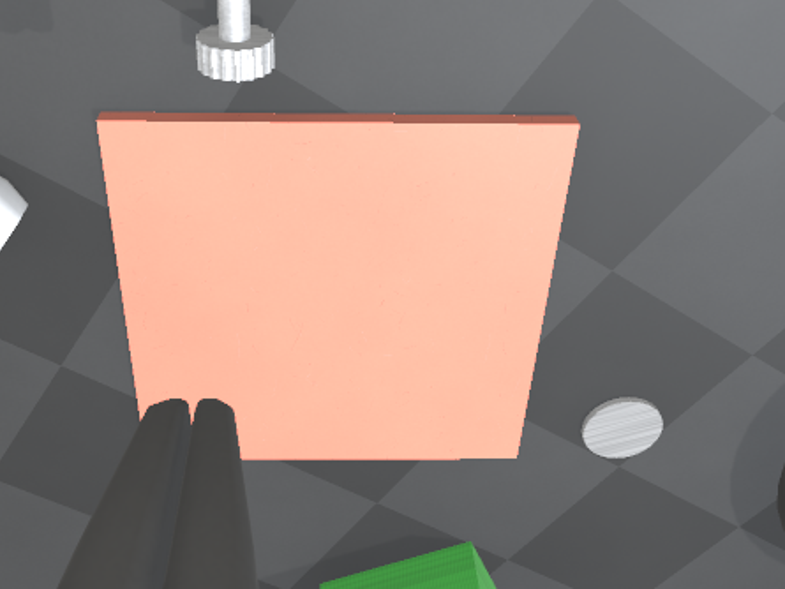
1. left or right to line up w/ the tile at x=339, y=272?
right
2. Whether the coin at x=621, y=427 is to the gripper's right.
yes
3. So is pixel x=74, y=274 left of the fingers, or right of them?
left
